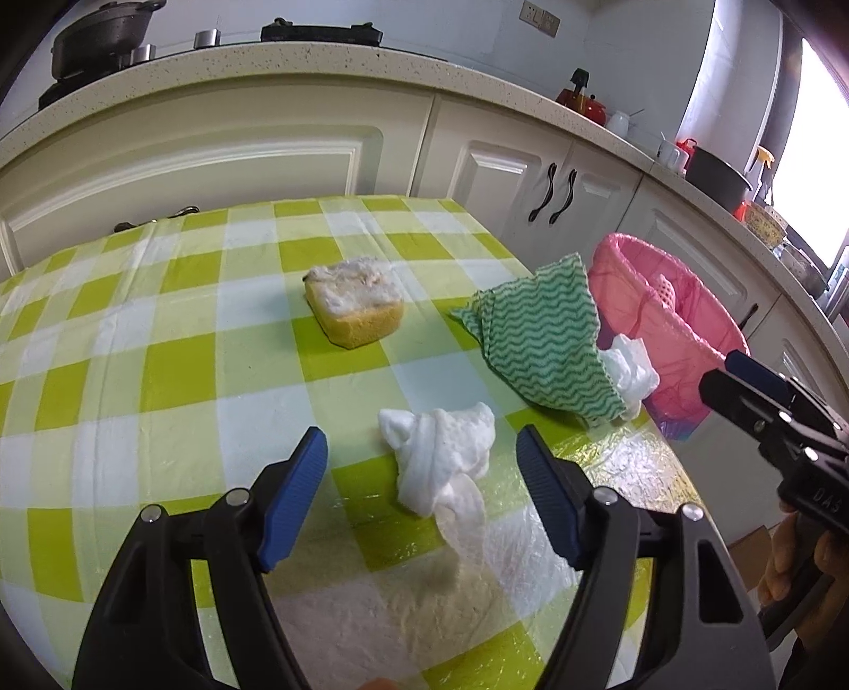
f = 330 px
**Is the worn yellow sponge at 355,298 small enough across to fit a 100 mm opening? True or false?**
True.

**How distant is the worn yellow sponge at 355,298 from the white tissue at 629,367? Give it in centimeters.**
19.6 cm.

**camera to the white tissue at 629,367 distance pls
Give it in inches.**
7.8 in.

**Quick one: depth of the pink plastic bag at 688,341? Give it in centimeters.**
21.6 cm.

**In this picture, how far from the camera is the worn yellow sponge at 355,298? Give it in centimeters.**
21.0 cm.

